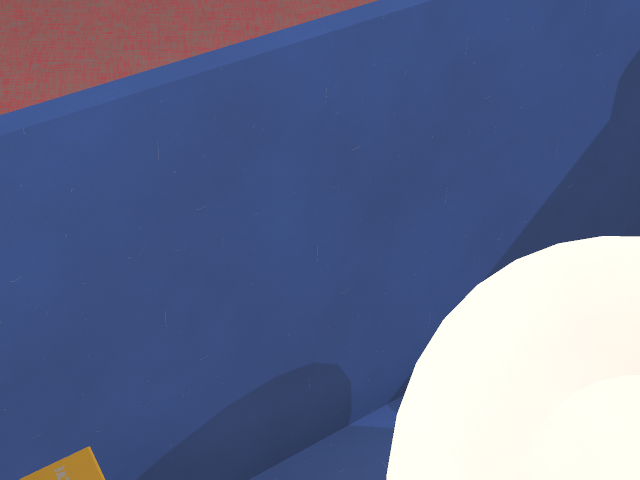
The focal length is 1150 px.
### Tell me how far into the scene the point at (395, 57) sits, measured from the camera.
Approximately 45 centimetres.

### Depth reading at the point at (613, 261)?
The point at (613, 261) sits about 49 centimetres away.

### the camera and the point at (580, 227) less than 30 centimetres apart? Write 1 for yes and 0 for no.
0

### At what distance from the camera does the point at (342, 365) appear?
I'd estimate 53 centimetres.

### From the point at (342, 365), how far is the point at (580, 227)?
About 16 centimetres, straight-line.

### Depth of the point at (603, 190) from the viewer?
Looks like 60 centimetres.

